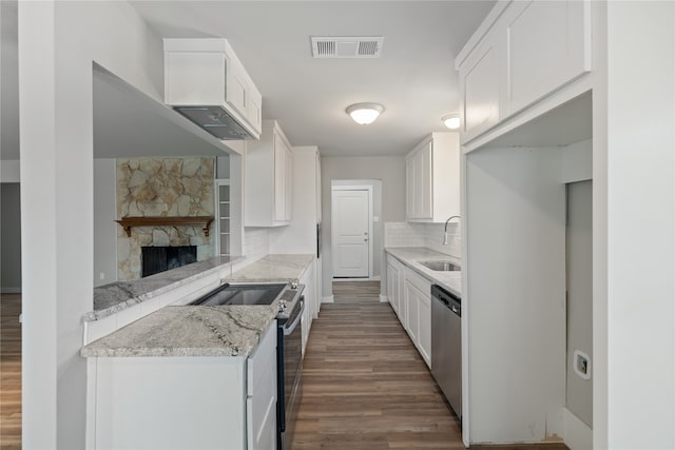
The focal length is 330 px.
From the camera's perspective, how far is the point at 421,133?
12.7 ft

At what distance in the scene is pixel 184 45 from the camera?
1.79 metres

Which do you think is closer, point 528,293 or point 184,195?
point 528,293

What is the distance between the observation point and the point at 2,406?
7.84ft

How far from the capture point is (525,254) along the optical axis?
6.45 feet

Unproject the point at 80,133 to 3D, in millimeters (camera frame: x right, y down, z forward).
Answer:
(-950, -339, 1217)

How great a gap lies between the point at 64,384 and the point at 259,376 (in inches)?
25.5

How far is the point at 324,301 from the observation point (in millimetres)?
5309

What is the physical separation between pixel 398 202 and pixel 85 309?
14.9 feet

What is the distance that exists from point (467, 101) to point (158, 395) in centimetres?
207

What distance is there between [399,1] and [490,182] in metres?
1.10

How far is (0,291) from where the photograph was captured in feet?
20.3

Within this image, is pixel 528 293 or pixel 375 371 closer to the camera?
pixel 528 293

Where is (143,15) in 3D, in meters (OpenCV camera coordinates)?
(-0.94, -1.02, 1.60)

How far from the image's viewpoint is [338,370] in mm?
2920

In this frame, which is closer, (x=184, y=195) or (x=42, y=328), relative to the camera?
(x=42, y=328)

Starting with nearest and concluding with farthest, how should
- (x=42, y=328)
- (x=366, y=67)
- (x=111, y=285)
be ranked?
(x=42, y=328) → (x=111, y=285) → (x=366, y=67)

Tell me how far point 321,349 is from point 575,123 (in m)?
2.87

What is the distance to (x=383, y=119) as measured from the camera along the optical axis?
3303mm

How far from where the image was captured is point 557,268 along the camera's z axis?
77.2 inches

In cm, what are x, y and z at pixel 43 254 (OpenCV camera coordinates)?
(-97, 10, 108)

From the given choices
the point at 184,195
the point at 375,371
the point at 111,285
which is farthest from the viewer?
the point at 184,195

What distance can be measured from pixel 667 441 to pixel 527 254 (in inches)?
45.0
